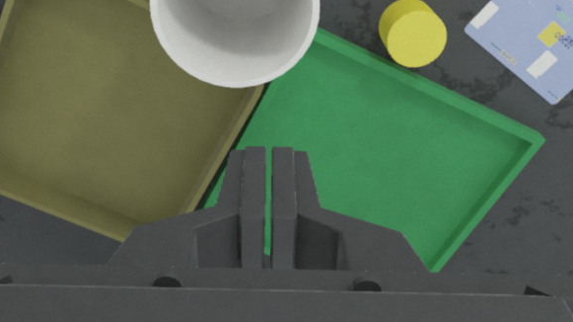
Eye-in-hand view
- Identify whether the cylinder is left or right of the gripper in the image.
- right
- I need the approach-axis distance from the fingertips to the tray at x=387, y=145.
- about 20.6 centimetres
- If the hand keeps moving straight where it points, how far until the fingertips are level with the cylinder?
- about 18.6 centimetres
